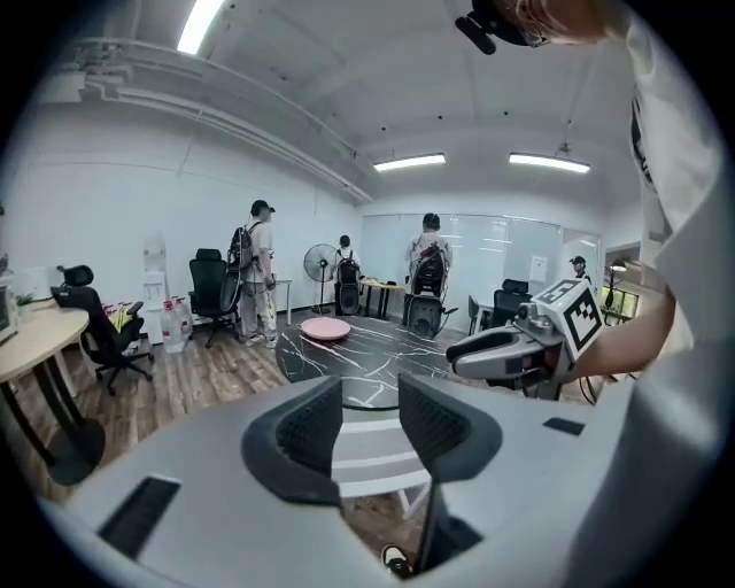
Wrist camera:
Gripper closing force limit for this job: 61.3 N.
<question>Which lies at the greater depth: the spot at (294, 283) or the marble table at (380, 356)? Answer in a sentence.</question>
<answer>It's the spot at (294, 283).</answer>
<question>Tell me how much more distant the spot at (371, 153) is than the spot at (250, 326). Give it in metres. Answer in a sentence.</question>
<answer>It's 1.19 m deeper.</answer>
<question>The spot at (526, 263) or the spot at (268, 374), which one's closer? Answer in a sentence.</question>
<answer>The spot at (268, 374) is the nearer one.</answer>
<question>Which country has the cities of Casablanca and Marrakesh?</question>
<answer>Casablanca and Marrakesh are in Morocco.</answer>
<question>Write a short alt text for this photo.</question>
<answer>Fisheye view past gripper jaws into a white-walled room where several people wearing caps stand near tables and chairs.</answer>
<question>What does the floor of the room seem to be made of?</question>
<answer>Wood or wood-look planks</answer>
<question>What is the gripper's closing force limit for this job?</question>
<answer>61.3 N</answer>
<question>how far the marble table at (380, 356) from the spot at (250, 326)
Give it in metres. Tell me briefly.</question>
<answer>About 1.95 m.</answer>
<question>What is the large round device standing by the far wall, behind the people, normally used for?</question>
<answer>It is a fan, used to move air and keep people cool.</answer>
